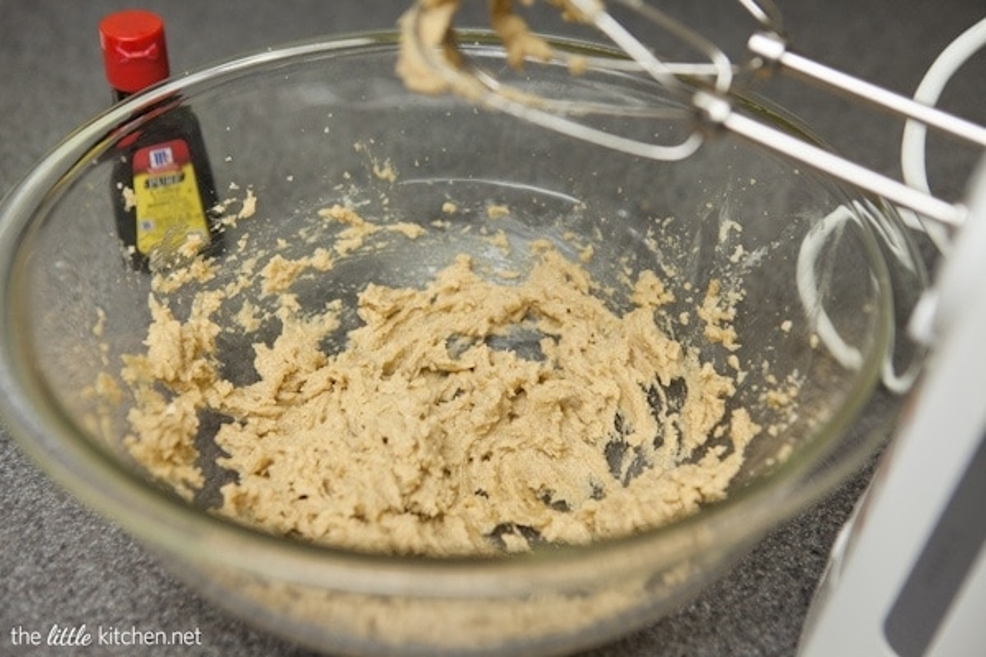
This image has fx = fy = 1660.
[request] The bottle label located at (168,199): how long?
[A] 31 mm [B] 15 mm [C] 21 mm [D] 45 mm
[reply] [D] 45 mm
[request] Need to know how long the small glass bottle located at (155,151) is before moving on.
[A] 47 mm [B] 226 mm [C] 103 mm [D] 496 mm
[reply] [C] 103 mm
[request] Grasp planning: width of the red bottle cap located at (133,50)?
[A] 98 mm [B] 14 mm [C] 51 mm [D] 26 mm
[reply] [D] 26 mm
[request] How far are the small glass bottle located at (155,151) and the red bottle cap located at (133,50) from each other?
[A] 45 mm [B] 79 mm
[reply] [A] 45 mm
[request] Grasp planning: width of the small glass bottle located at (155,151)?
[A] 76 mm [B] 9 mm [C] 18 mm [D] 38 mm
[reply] [D] 38 mm
